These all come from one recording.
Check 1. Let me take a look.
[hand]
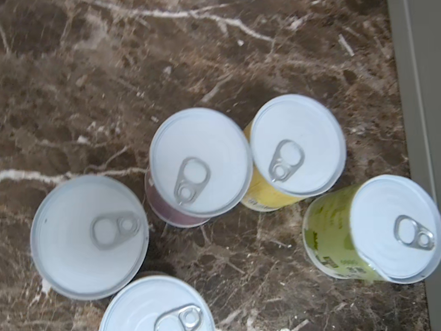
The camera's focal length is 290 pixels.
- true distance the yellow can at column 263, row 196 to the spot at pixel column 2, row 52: 10 in
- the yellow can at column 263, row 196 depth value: 9 in
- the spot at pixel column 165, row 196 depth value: 8 in
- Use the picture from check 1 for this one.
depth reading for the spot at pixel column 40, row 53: 10 in
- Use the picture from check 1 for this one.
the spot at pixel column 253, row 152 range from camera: 9 in
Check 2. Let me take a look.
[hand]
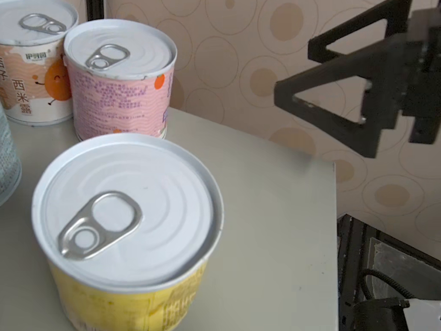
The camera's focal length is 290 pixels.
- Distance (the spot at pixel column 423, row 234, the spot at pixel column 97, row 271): 31 in
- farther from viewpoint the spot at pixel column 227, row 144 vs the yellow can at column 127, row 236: the spot at pixel column 227, row 144
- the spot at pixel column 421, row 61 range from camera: 8 in
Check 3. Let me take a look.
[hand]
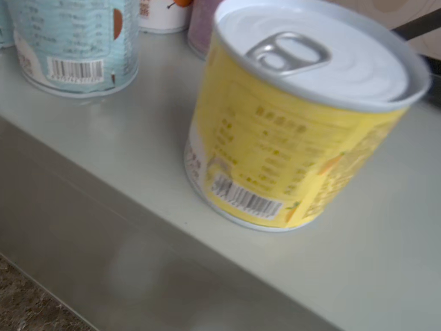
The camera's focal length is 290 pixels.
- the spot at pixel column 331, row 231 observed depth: 6 in
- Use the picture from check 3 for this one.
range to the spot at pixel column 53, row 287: 13 in
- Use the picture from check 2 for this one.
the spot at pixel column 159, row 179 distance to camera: 5 in
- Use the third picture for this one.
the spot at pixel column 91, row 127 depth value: 6 in
